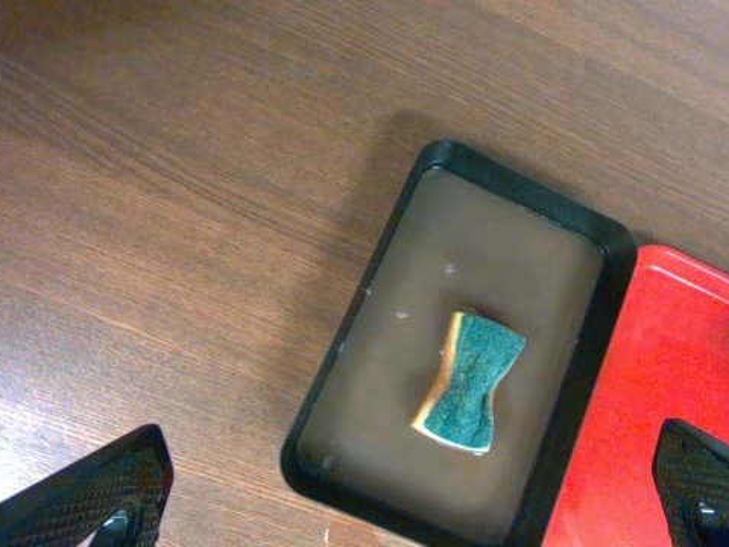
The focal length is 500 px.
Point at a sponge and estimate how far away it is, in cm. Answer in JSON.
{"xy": [483, 344], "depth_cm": 36.5}
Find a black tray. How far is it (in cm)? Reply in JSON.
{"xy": [447, 154], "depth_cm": 39.2}
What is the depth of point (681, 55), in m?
0.479
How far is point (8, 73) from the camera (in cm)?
36.2
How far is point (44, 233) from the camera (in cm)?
34.7
